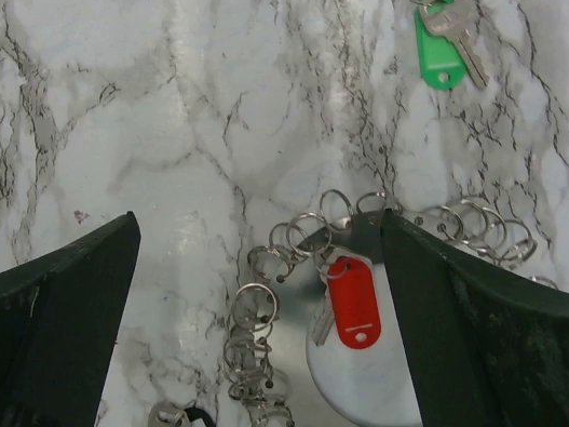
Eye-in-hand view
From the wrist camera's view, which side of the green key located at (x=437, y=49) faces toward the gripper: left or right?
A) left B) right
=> A) left
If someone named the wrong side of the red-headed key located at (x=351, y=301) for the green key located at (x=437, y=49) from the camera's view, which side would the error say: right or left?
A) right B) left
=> B) left
